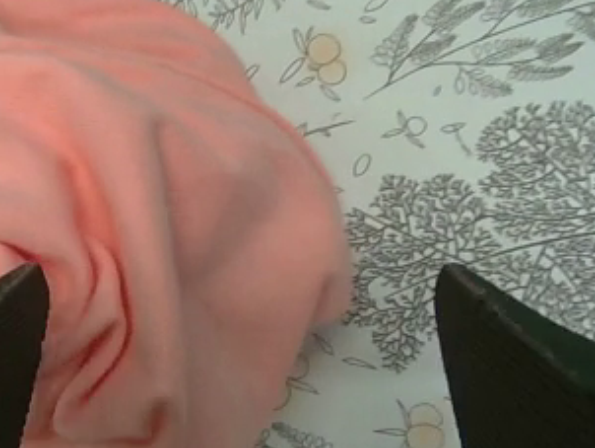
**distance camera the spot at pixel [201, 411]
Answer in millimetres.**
169 mm.

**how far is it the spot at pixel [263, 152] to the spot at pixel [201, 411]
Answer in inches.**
2.4 in.

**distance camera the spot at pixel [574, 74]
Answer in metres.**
0.230 m.

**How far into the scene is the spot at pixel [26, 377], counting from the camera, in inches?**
5.3 in.

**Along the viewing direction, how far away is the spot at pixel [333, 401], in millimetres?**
239 mm.

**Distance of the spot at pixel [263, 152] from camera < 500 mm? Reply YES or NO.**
YES.

